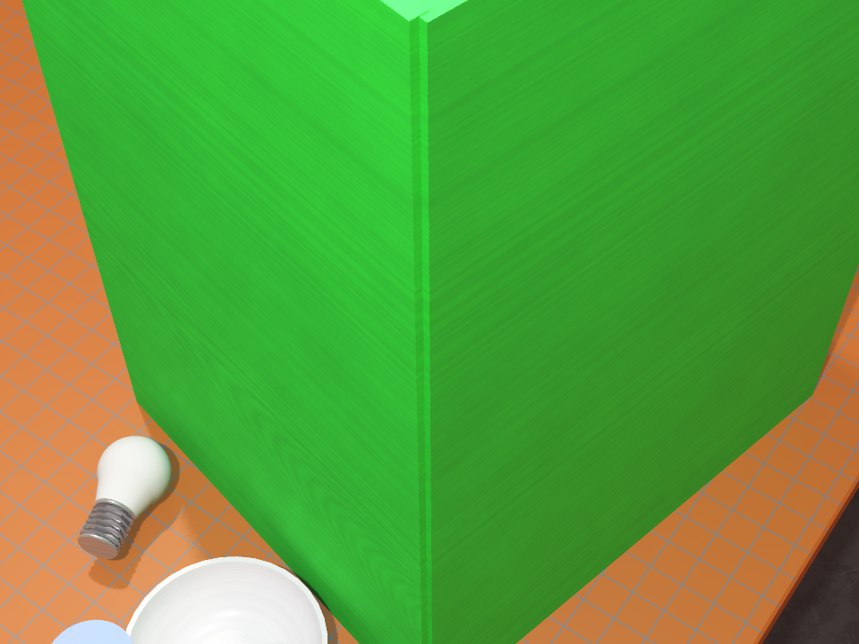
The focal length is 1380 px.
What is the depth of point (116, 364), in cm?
91.8
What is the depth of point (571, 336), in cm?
59.0
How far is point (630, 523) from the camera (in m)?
0.800
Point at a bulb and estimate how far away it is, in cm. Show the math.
Position in the image: (123, 492)
Edges: (80, 544), (156, 443)
Size in the image = sqrt((156 - 80)^2 + (544 - 443)^2) = 126 px
Real size: about 7.4 cm
Depth = focal length * real size / size in the image = 1380 * 7.4 / 126 = 81.0 cm
